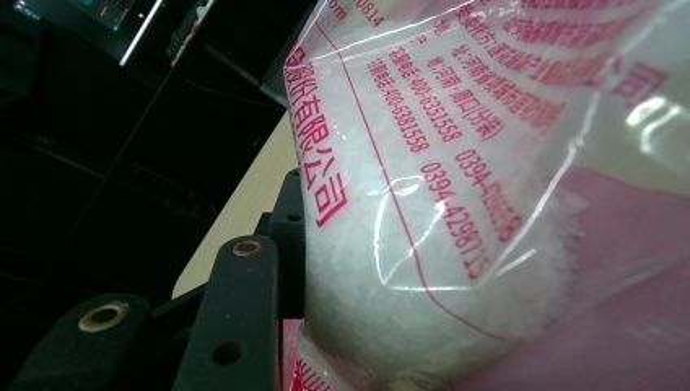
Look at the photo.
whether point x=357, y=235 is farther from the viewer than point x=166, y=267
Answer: no
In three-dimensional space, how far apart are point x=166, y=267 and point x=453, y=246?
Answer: 59.7 inches
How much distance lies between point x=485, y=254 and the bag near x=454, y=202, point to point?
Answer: 0.5 inches
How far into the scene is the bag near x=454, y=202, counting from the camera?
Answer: 2.8 inches
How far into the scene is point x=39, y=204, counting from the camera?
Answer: 47.3 inches
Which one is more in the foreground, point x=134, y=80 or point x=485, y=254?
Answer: point x=485, y=254
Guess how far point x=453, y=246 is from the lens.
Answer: 2.7 inches
